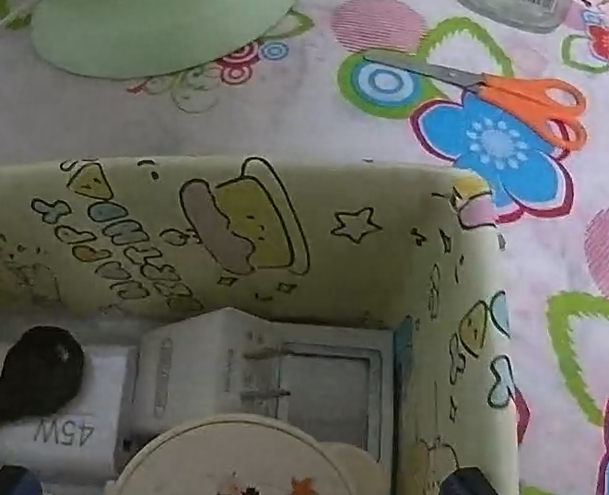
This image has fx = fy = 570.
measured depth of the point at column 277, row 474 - 15.5 centimetres
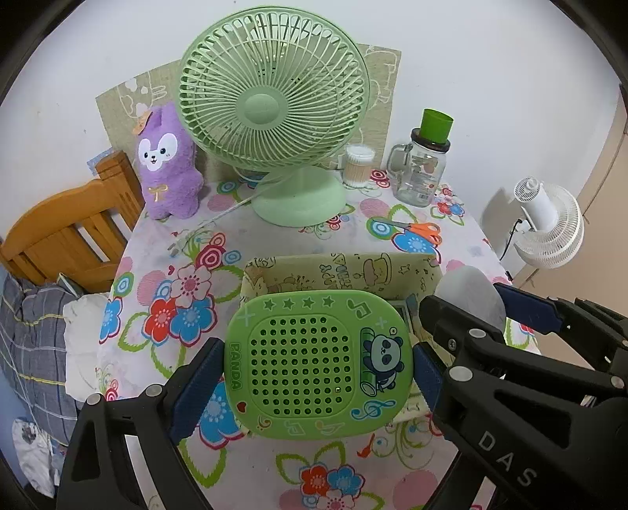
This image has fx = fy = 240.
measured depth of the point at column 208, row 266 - 34.3 centimetres
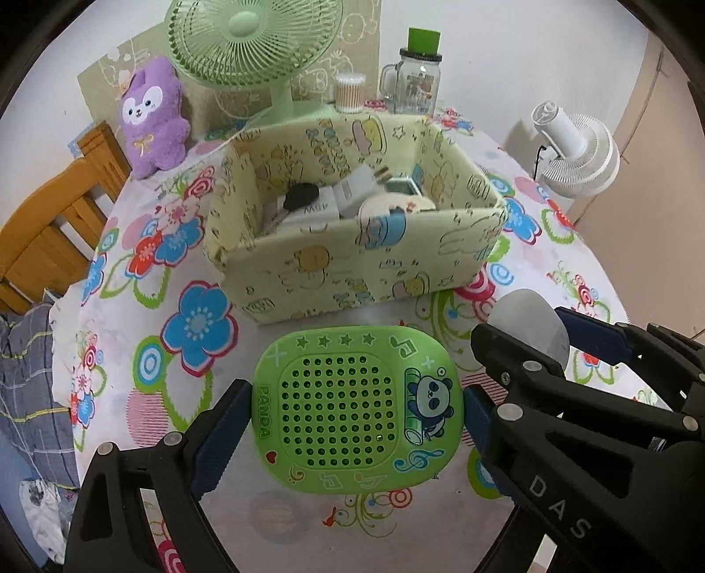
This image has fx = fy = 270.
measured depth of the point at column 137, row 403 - 18.1 centimetres
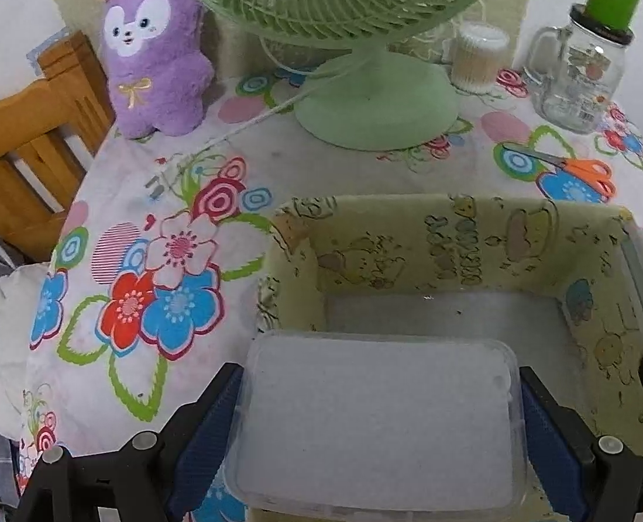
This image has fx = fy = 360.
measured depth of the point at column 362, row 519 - 7.7 centimetres
